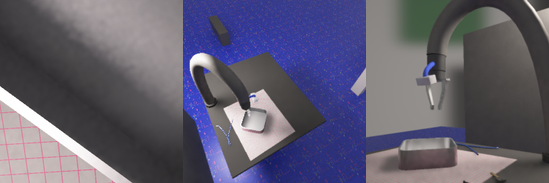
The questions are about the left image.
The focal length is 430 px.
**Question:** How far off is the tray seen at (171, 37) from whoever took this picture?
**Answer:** 0.218 m

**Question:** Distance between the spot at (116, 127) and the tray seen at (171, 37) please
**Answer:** 0.057 m

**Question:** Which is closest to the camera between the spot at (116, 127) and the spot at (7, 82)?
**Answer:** the spot at (7, 82)

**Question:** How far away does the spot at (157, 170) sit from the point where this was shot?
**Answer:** 0.229 m

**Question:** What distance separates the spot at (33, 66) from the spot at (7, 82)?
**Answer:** 0.037 m

